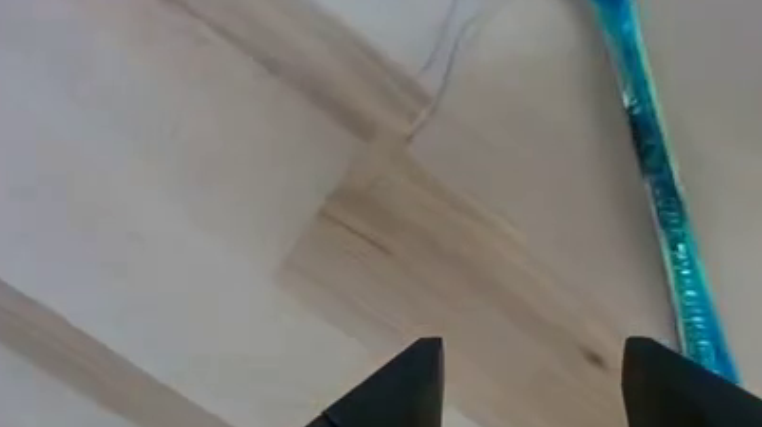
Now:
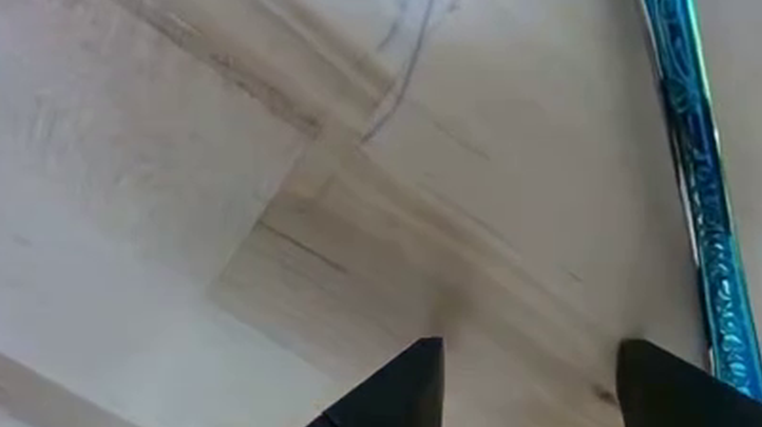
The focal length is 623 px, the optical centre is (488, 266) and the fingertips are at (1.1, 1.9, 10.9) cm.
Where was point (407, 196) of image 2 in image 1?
[439, 187]
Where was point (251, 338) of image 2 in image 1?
[308, 315]
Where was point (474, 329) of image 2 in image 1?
[487, 303]
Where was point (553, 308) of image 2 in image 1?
[553, 282]
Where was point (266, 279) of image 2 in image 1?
[325, 261]
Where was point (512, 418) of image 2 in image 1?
[519, 386]
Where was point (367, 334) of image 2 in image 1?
[403, 311]
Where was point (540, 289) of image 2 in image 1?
[540, 266]
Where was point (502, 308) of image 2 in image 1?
[510, 283]
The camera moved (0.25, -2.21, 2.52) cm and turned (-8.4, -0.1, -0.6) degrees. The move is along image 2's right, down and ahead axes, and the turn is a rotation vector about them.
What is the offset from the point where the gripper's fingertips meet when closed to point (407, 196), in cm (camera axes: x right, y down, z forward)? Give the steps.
Same point in image 1: (439, 187)
Lens distortion: small
Corrected for the turn = (439, 187) rotated by (8.4, 0.1, 0.6) degrees = (440, 91)
Shift in y = 91 − 196 = -105 px
Pixels from centre = 91 − 266 = -175 px
Depth = (focal length × move down − pixels from centre × move ahead) / shift = (623 × (-2.21) − (-175) × 2.52) / (-105) = (-1376.83 − (-441)) / (-105) = -935.83 / (-105) = 8.9 cm
Right of the camera = (x − centre x) × depth / focal length = (407 − 488) × 8.9 / 623 = -1.2 cm
Down from the camera = (y − centre y) × depth / focal length = (196 − 266) × 8.9 / 623 = -1.0 cm
Offset = (right, down, depth) − fingertips = (-1.2, -1.0, 8.9) − (1.1, 1.9, 10.9) = (-2.3, -2.9, -2.0) cm
Would the fingertips close on that exact spot? no
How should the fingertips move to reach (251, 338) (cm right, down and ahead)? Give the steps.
Same point in image 1: (308, 315)
Lens distortion: small
Corrected for the turn = (308, 315) rotated by (8.4, 0.1, 0.6) degrees = (309, 222)
Shift in y = 222 − 338 = -116 px
Pixels from centre = 222 − 266 = -44 px
Depth = (focal length × move down − pixels from centre × move ahead) / shift = (623 × (-2.21) − (-44) × 2.52) / (-116) = (-1376.83 − (-110.88)) / (-116) = -1265.95 / (-116) = 10.9 cm
Right of the camera = (x − centre x) × depth / focal length = (251 − 488) × 10.9 / 623 = -4.1 cm
Down from the camera = (y − centre y) × depth / focal length = (338 − 266) × 10.9 / 623 = 1.3 cm
Offset = (right, down, depth) − fingertips = (-4.1, 1.3, 10.9) − (1.1, 1.9, 10.9) = (-5.2, -0.6, 0.0) cm
Would the fingertips close on that exact spot? no
